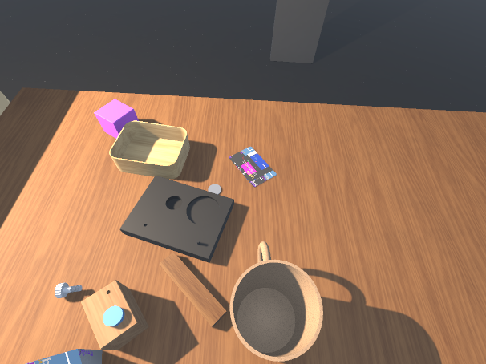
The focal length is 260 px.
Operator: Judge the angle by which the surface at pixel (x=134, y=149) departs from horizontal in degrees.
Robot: 0
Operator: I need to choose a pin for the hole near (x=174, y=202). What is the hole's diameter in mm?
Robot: 26
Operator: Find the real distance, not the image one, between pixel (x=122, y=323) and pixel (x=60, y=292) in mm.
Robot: 112
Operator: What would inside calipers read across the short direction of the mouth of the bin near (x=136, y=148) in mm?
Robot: 90
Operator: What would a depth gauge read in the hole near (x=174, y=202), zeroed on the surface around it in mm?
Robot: 9
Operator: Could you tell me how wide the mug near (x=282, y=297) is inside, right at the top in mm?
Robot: 89
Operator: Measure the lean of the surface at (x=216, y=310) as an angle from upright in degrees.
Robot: 90
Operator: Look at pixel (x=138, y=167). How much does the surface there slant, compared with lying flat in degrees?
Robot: 90
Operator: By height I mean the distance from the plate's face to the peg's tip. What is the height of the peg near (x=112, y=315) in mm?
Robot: 7
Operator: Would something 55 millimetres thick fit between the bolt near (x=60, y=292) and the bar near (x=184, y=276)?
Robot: Yes
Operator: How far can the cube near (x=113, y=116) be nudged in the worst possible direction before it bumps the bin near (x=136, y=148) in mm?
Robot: 7
